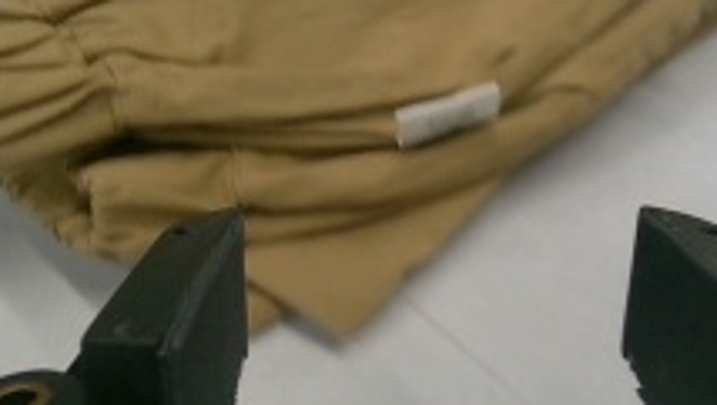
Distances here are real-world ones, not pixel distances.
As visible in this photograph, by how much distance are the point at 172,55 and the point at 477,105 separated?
78mm

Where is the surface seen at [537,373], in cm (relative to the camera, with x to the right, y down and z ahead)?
(4.1, 3.9, 16.5)

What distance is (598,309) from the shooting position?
0.572 feet

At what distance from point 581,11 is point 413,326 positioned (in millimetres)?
100

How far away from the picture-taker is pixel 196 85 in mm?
180

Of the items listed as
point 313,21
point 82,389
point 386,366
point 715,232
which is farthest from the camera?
point 313,21

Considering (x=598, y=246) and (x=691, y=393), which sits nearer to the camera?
(x=691, y=393)

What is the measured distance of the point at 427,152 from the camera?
185 mm

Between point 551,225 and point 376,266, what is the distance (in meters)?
0.049

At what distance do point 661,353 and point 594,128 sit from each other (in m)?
0.132

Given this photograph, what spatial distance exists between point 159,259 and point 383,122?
0.107 meters

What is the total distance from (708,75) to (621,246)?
2.90 inches

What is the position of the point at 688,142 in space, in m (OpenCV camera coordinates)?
(0.094, -0.017, 0.206)

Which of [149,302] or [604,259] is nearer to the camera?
[149,302]

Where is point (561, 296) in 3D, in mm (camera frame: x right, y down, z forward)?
(50, 23, 178)

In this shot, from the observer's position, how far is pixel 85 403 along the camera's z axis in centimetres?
6.4

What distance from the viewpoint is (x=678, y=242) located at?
0.088 metres

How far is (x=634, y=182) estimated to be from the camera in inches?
7.81

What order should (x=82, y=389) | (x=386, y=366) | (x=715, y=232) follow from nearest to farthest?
1. (x=82, y=389)
2. (x=715, y=232)
3. (x=386, y=366)

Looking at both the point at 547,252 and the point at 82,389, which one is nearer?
the point at 82,389

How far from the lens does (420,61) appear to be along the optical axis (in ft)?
0.635

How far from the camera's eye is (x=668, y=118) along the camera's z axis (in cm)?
21.2

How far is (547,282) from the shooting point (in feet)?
0.593
